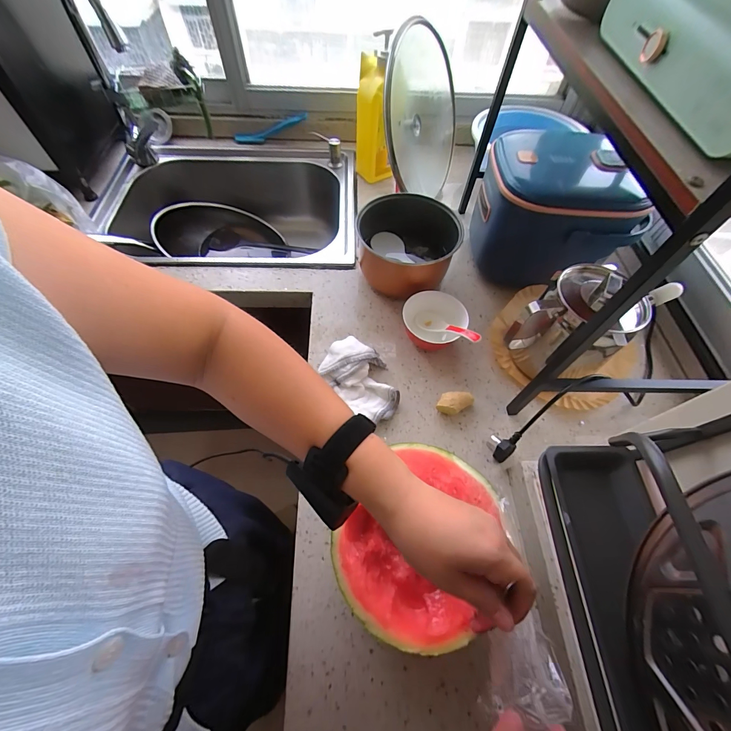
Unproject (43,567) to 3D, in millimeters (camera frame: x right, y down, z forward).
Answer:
(-140, 88, 147)

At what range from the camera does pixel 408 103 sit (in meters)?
0.815

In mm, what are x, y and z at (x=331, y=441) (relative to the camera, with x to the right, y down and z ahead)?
(-27, 60, 266)

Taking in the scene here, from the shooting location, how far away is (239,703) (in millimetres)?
325

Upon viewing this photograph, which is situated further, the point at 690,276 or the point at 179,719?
the point at 690,276

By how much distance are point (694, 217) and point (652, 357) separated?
0.500 meters

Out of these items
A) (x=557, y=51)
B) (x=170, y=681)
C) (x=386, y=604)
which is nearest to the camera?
(x=170, y=681)

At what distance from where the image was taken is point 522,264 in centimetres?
64.7

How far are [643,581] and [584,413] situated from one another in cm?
36.0

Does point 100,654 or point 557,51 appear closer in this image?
point 100,654

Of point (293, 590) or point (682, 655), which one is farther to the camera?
point (293, 590)

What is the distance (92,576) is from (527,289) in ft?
2.357

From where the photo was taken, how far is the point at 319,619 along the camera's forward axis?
1.367ft

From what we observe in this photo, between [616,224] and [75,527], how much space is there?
72.7 centimetres

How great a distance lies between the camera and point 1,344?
0.153 metres

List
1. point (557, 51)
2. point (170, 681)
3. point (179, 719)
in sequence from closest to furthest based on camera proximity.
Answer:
1. point (170, 681)
2. point (179, 719)
3. point (557, 51)

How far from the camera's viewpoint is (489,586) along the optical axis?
245 millimetres

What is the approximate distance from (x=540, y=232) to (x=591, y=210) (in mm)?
74

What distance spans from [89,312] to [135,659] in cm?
21.0

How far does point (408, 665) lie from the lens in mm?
400

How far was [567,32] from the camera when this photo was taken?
0.476m

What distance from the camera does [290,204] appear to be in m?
1.018

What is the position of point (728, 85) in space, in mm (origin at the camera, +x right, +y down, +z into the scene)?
(275, -212, 256)
